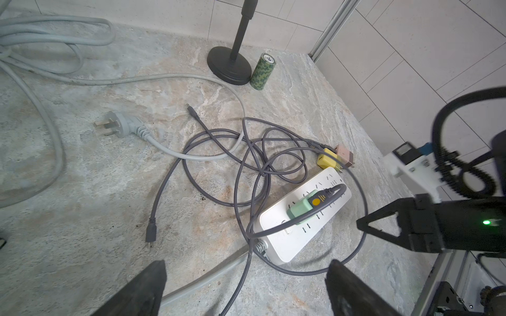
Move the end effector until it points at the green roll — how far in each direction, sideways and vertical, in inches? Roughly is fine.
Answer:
right 2, then up 4
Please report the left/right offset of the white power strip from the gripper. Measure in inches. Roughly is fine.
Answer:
right 2
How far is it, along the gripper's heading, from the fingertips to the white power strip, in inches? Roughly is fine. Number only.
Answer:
4
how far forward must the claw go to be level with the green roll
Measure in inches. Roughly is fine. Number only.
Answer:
15
